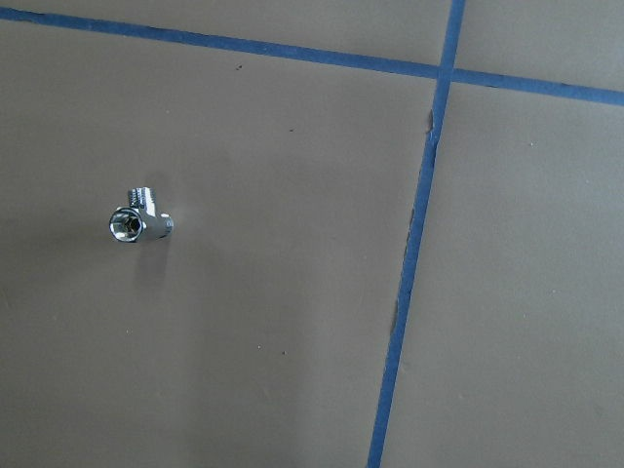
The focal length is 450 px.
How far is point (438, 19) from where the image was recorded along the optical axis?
1.121ft

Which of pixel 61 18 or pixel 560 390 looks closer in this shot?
pixel 560 390

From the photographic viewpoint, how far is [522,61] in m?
0.338

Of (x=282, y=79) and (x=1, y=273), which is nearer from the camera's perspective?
(x=282, y=79)

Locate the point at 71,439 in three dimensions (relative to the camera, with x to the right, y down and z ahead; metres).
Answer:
(-0.202, 0.173, 0.376)

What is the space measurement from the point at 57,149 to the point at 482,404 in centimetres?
39.6

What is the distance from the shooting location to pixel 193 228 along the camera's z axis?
36.3 centimetres

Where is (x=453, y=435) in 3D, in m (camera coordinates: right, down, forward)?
(0.109, 0.158, 0.350)

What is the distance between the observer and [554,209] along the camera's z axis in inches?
13.36

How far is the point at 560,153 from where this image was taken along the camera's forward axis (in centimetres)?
33.8

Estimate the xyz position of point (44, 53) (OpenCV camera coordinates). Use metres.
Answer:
(-0.221, -0.147, 0.369)

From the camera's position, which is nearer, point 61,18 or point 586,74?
point 586,74

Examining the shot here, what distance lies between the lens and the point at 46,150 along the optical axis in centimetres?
37.1

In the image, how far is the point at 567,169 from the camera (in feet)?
1.107

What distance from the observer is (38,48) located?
0.369 meters

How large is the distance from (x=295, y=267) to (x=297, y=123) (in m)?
0.113

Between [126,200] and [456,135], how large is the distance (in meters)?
0.267

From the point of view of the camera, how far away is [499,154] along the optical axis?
13.43 inches

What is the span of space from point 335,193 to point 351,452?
206 millimetres

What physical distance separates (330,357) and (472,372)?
0.110 meters

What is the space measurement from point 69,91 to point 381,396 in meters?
0.352
